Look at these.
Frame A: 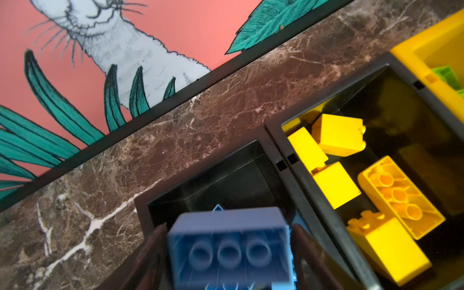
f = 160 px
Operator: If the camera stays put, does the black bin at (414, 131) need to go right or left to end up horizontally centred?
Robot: left
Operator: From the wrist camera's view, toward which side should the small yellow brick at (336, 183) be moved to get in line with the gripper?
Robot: left
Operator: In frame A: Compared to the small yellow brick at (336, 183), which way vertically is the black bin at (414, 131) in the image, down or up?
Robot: up
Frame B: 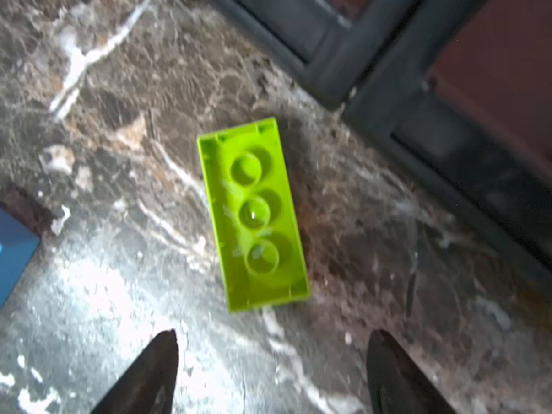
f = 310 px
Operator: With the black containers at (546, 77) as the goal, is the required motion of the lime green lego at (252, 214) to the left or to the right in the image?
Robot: right
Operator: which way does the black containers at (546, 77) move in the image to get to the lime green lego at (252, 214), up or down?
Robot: down
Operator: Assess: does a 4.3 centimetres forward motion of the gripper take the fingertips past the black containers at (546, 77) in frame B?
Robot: No
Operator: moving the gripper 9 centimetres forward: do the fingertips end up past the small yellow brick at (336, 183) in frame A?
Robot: Yes
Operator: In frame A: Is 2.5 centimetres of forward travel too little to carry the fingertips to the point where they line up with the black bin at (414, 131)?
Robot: Yes
